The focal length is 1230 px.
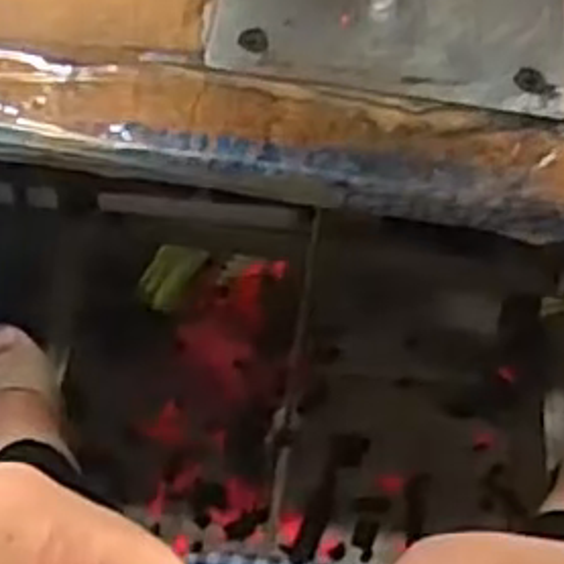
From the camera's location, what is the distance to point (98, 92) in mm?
409

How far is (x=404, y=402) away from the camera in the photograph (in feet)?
4.075

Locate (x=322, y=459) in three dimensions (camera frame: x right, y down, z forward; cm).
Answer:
(3.8, 16.6, 118.8)

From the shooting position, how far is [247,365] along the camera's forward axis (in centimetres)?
116.2

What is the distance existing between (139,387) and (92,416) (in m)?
0.053

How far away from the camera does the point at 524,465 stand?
1.172 metres

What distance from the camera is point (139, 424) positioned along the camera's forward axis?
1219 mm

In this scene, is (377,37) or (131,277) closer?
(377,37)

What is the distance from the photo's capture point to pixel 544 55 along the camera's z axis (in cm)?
43.0

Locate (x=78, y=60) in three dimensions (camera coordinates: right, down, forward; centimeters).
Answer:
(-7.0, -7.7, 41.6)

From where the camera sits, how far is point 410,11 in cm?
43.8

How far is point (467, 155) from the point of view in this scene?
40.5 cm

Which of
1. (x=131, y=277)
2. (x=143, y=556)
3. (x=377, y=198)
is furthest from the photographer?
(x=131, y=277)

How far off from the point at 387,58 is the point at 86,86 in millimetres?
105

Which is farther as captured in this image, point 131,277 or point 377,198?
point 131,277

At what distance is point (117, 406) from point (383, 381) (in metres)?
0.265

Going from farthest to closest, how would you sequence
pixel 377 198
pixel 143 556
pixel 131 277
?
1. pixel 131 277
2. pixel 377 198
3. pixel 143 556

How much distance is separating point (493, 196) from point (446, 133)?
29 millimetres

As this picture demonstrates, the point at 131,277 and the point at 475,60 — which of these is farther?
the point at 131,277

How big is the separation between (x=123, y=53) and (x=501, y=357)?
860mm

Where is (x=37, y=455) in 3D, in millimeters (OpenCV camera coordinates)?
(-166, 117, 845)

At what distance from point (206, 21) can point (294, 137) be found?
6.0cm

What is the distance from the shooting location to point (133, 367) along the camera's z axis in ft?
4.045
